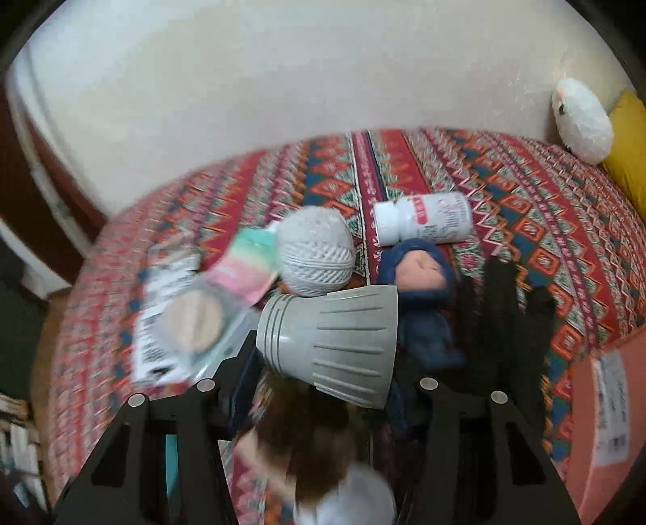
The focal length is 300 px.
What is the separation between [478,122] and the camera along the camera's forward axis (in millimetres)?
308

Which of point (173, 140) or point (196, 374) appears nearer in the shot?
point (196, 374)

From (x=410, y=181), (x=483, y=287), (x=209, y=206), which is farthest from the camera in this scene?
(x=209, y=206)

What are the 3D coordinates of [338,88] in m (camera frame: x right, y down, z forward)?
(0.035, -0.295, 0.306)

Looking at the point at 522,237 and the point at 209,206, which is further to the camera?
the point at 209,206

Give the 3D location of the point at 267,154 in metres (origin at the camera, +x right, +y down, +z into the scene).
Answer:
(-0.072, -0.179, 0.330)

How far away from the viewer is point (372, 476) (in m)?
0.111

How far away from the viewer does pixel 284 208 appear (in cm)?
25.2

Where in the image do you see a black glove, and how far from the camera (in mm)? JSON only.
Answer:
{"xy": [509, 323], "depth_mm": 119}

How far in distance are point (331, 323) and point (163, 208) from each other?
1.254 ft

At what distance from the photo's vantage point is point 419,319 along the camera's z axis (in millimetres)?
133

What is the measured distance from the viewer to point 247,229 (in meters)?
0.244

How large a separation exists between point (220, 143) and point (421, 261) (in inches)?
16.57

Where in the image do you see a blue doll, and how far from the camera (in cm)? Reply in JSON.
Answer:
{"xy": [420, 283], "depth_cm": 13.7}

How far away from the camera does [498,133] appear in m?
0.257

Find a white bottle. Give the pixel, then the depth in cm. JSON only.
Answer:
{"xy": [422, 218], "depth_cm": 16.2}

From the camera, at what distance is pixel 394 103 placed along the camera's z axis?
0.318 meters

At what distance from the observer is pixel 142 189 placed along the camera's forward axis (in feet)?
1.513

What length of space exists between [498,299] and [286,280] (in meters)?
0.143

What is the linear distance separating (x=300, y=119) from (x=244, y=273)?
0.306 meters

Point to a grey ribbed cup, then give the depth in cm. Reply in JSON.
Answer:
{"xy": [335, 343], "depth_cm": 7.8}

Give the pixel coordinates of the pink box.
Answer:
[606, 436]
